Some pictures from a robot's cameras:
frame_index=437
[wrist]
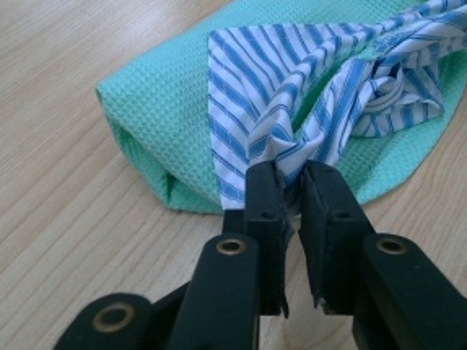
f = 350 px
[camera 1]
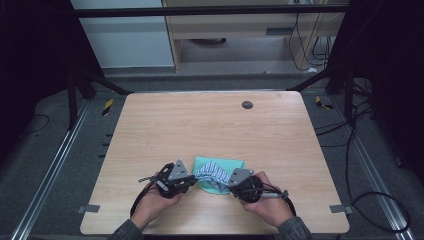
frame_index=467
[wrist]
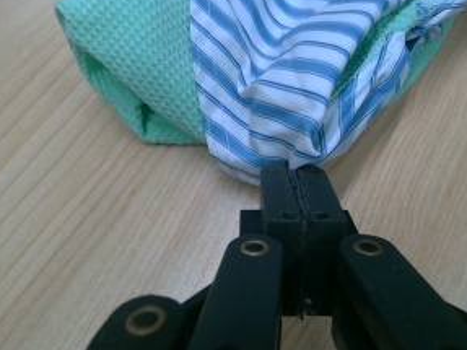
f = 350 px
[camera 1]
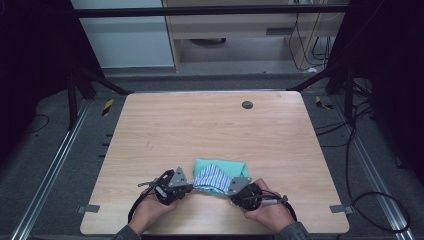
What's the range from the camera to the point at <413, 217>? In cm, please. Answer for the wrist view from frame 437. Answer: 13.9cm
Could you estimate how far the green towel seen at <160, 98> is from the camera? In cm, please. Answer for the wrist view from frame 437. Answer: 13.8cm
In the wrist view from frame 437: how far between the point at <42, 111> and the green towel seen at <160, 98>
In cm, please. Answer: 8.5cm
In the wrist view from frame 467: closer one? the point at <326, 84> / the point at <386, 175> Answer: the point at <326, 84>
